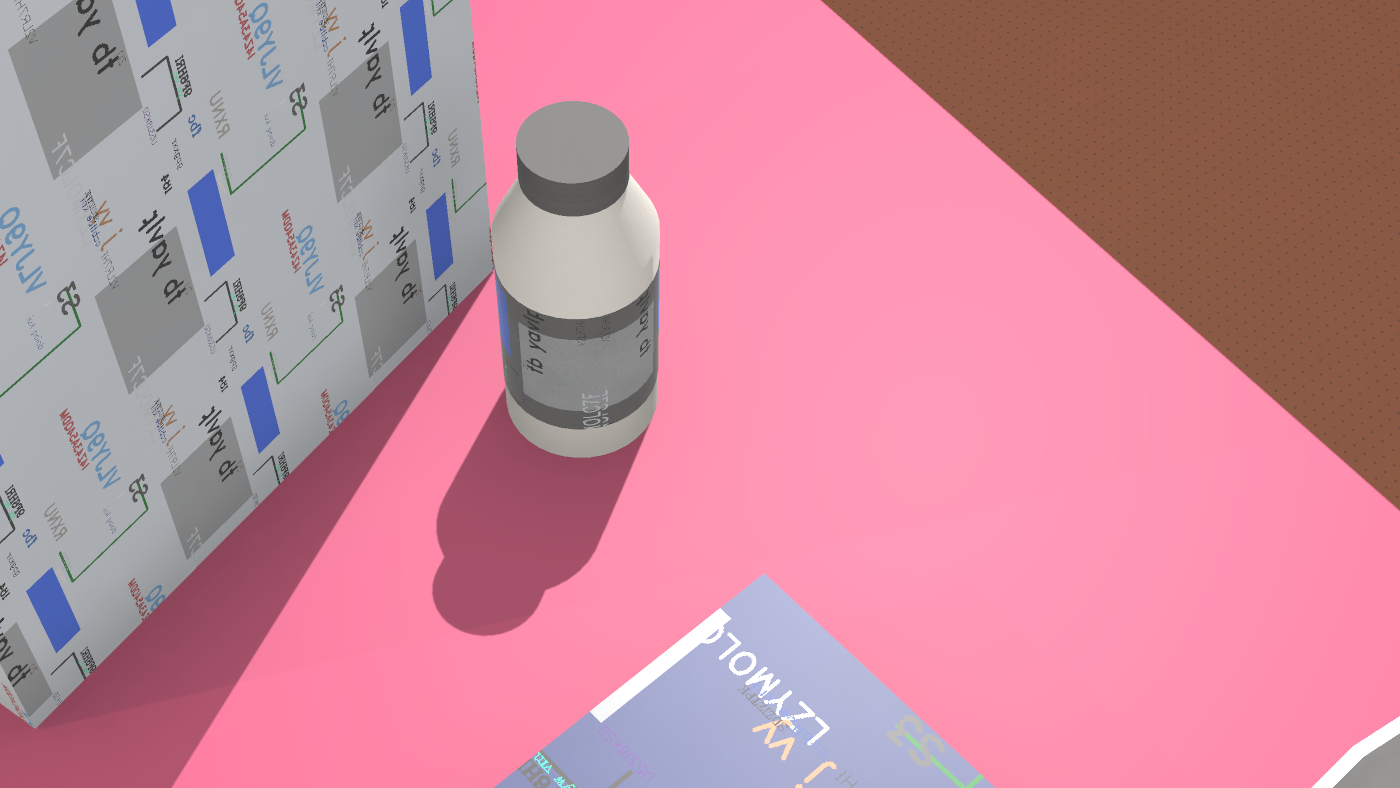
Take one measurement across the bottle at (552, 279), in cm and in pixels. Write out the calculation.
Real size ≈ 4.6 cm
Opposite edges: (495, 279), (659, 279)
Apparent size = 659 − 495 = 164 px
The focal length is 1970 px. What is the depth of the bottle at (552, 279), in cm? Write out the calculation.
Depth = focal length × real size ÷ apparent size = 1970 × 4.6 ÷ 164 = 55.3 cm
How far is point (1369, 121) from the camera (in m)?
1.793
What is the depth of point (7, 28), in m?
0.402
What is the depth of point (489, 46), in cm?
70.4
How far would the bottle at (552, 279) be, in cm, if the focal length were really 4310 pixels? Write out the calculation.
Depth = focal length × real size ÷ apparent size = 4310 × 4.6 ÷ 164 = 120.9 cm
